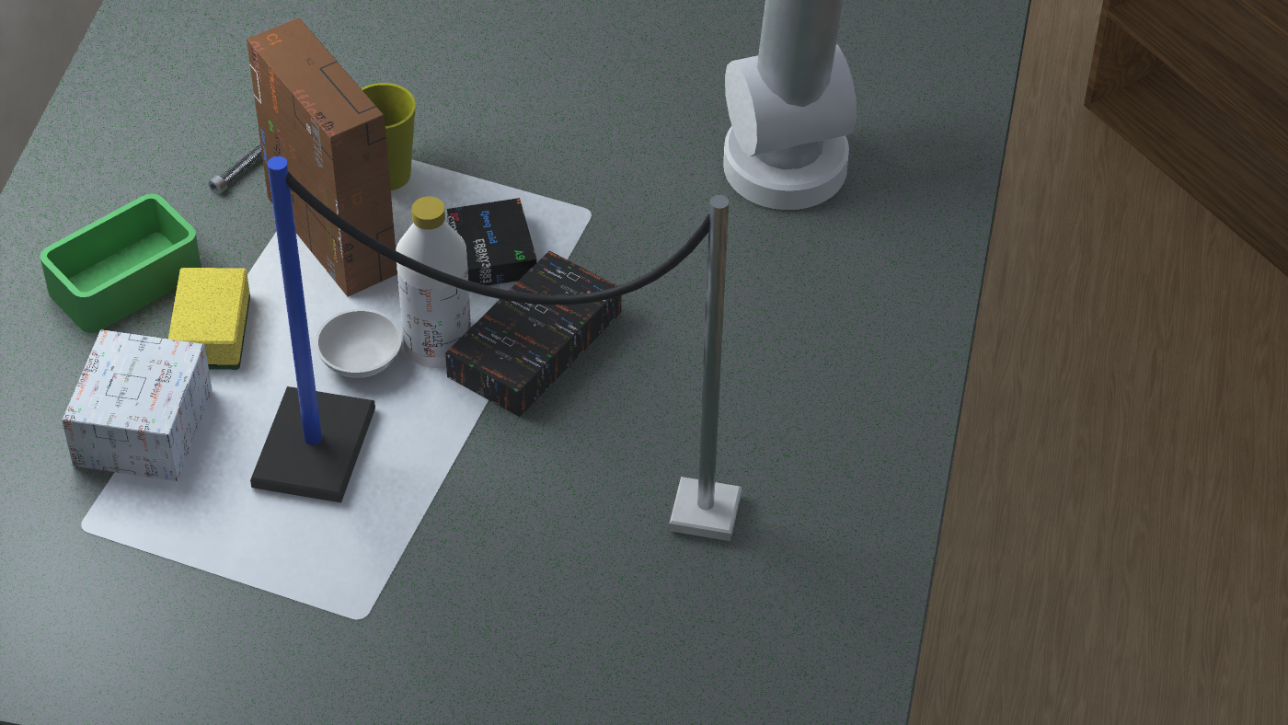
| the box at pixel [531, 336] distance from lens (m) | 2.5 |
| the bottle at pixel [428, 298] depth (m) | 2.4 |
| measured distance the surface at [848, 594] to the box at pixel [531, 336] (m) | 0.4 |
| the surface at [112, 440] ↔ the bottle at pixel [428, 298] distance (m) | 0.3 |
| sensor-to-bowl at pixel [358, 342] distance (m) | 2.5 |
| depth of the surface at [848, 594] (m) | 2.3 |
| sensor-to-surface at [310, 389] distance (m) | 2.4 |
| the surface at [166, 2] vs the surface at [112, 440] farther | surface at [166, 2] |
